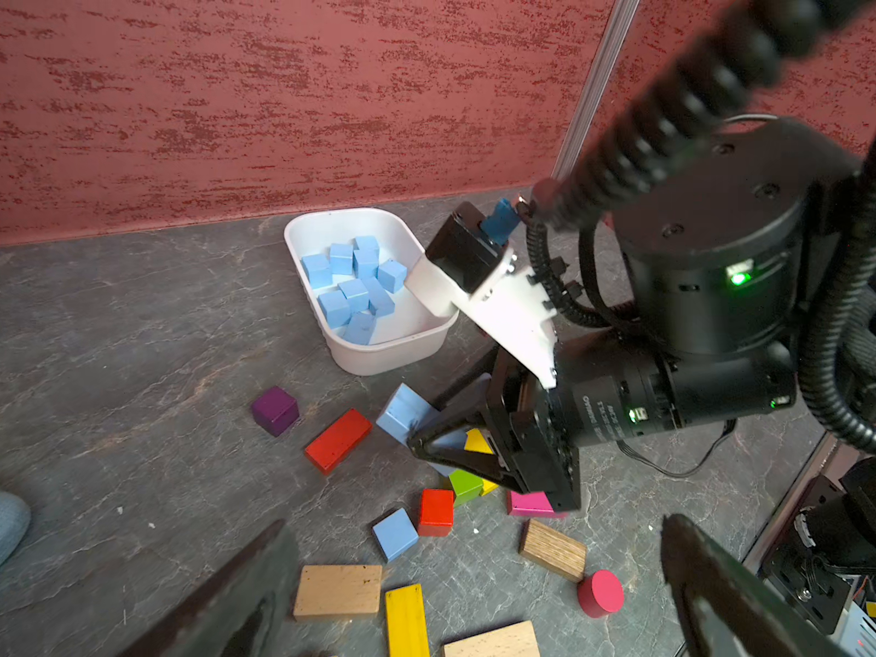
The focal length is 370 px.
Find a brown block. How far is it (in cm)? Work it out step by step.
Location: (557, 553)
Edges: (523, 534), (585, 566)
Size in pixels = √((585 - 523)² + (566 - 534)²) = 70 px
Physical size ≈ 6.3 cm
Distance from the camera = focal length × physical size / size in pixels = 370 × 6.3 / 70 = 33.3 cm
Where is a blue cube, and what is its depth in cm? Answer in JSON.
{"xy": [316, 265], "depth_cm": 49.3}
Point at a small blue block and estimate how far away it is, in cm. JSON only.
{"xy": [397, 535], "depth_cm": 32.4}
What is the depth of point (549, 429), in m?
0.18
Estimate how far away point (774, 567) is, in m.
0.40
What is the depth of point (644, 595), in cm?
35.5
